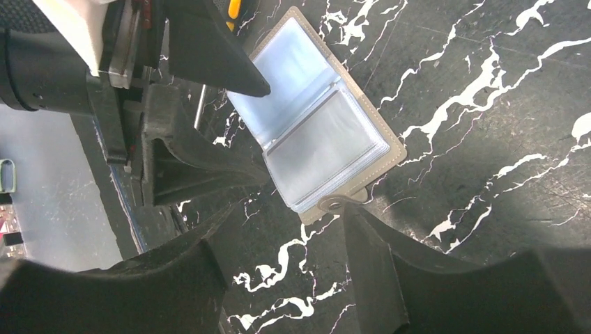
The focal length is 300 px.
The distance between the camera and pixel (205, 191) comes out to 20.4 cm.
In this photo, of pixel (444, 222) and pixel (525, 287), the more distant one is pixel (444, 222).
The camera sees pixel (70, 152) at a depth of 52.9 cm.
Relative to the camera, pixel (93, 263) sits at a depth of 48.8 cm.
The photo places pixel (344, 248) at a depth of 24.4 cm.
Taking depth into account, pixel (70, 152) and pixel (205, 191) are 47.1 cm apart.
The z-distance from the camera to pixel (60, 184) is 55.4 cm.
